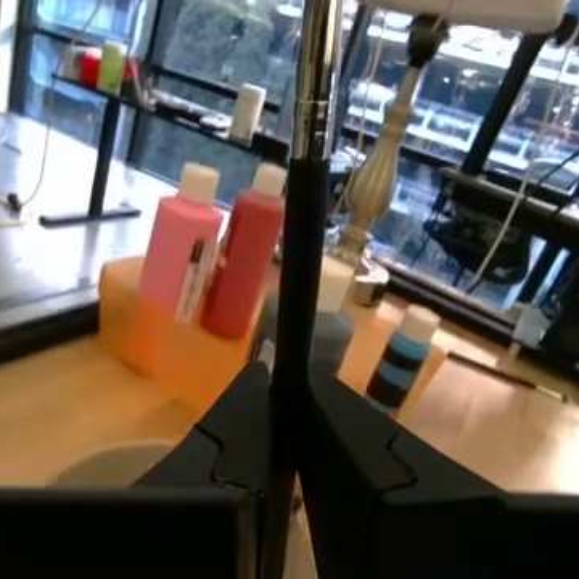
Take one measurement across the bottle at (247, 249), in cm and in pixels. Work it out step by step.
Physical size: about 17.1 cm
Opposite edges: (220, 336), (273, 166)
Apparent size = sqrt((273 - 220)^2 + (336 - 166)^2) = 178 px
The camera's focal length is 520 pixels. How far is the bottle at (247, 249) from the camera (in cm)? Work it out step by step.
Depth = focal length * physical size / apparent size = 520 * 17.1 / 178 = 50.0 cm
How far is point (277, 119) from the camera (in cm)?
341.8
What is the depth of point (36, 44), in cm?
457.9
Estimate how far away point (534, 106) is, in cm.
298.3
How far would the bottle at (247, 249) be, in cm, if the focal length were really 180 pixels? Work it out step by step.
Depth = focal length * physical size / apparent size = 180 * 17.1 / 178 = 17.3 cm
